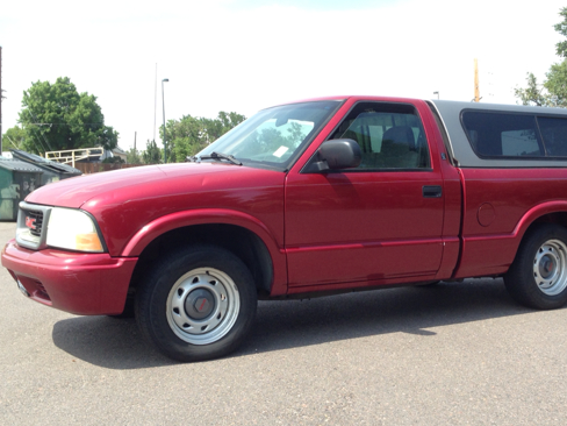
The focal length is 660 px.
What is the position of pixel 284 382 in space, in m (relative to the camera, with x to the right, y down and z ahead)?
(0.00, 1.03, 4.04)

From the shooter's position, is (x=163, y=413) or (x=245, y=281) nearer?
(x=163, y=413)

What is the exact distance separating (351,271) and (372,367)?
852 mm

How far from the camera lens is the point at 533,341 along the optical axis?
4.91 m

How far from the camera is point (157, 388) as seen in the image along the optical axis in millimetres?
3959

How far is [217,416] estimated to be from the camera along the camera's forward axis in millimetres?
3516

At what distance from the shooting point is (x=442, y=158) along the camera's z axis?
17.6ft

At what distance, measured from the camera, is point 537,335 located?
16.7ft

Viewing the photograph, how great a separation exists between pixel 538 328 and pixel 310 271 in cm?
201

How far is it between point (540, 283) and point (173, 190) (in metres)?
3.58

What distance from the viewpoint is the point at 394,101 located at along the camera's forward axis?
5.31m

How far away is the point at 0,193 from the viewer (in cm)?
1604

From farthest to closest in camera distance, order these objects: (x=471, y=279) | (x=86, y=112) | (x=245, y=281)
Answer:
(x=86, y=112) > (x=471, y=279) > (x=245, y=281)

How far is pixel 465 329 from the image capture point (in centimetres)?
529

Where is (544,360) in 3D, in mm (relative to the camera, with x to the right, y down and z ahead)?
(1770, 997, 4425)

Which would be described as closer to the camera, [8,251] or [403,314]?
[8,251]

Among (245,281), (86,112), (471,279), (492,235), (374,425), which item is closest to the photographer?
(374,425)

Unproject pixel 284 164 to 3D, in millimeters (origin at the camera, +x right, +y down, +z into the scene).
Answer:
(5, -347, 4766)

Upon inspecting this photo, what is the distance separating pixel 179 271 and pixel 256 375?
831 mm

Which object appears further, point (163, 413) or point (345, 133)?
point (345, 133)

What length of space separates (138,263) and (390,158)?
6.81 ft

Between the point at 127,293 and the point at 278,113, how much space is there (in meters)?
1.98

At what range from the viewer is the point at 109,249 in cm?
418
